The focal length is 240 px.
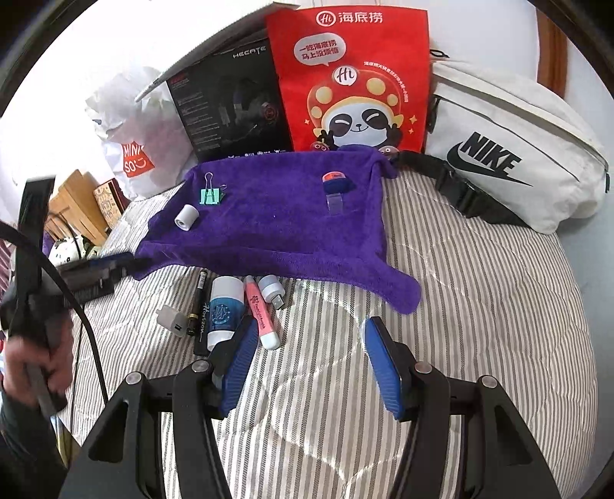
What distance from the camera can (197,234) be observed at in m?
0.323

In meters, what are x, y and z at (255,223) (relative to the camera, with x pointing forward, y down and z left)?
(0.316, -0.051, 0.079)

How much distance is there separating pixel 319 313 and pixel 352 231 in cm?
10.9

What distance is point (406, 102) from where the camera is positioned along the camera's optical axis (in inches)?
10.93

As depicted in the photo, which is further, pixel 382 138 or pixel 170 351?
pixel 382 138

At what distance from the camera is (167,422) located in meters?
0.171

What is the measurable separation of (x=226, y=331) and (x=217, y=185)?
291 millimetres

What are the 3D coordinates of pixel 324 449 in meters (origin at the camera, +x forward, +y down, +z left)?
(0.152, 0.159, -0.010)

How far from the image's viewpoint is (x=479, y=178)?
0.897ft

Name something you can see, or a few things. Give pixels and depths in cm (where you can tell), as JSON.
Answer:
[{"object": "glue stick", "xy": [225, 307], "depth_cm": 21.3}, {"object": "pink highlighter", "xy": [261, 311], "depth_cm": 22.9}, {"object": "clear cap", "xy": [335, 202]}, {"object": "USB plug", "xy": [271, 289], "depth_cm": 23.1}, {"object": "black headset box", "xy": [234, 111], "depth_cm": 33.9}, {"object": "red panda bag", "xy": [353, 77], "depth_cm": 26.3}]

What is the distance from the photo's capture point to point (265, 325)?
0.220 m

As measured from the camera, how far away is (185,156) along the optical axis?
41.4cm

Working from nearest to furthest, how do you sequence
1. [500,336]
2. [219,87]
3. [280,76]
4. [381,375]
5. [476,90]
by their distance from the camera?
1. [381,375]
2. [500,336]
3. [476,90]
4. [280,76]
5. [219,87]

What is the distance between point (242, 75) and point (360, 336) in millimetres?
409

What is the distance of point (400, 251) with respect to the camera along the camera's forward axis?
260 mm

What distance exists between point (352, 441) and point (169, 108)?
58.4cm

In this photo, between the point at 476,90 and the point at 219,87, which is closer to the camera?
the point at 476,90

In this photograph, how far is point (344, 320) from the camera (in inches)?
8.79
